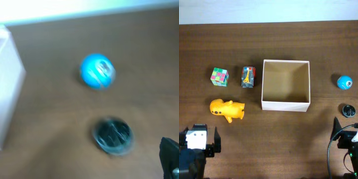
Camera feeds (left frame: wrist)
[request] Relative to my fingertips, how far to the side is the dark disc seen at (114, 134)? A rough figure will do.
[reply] It comes to 0.05 meters right.
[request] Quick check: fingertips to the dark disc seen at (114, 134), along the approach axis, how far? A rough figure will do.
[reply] Estimated 0.10 meters.
